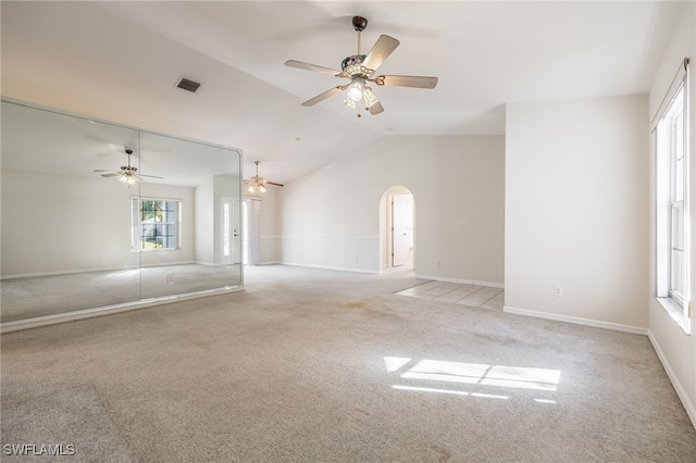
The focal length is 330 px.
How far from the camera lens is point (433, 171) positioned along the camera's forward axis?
7254 millimetres

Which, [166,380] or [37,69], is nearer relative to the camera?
[166,380]

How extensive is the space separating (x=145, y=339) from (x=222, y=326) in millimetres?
780

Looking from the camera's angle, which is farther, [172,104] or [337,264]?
[337,264]

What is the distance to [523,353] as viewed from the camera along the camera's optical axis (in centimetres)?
306

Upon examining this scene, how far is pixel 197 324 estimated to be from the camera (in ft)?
12.9

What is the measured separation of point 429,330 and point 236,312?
259 cm

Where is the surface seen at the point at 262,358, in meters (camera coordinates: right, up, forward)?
(-0.77, -1.14, 2.93)

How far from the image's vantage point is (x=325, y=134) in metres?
7.16

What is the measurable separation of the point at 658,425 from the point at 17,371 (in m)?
4.56

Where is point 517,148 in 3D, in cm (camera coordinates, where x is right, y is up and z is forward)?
(224, 110, 433)

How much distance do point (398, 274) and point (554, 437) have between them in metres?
6.24

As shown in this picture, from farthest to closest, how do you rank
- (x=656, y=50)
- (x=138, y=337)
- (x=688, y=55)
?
(x=138, y=337), (x=656, y=50), (x=688, y=55)

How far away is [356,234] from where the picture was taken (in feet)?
28.3

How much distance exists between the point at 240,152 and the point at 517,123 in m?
4.63

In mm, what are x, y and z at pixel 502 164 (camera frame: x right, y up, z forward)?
(3036, 1310, 6410)

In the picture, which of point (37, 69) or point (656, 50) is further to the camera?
point (37, 69)

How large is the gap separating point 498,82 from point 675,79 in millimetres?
1619

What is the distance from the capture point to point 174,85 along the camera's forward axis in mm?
4410

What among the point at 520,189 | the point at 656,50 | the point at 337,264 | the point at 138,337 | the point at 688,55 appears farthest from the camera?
the point at 337,264

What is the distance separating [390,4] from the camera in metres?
2.62

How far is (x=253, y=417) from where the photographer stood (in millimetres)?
2002

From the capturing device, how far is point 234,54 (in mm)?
3871
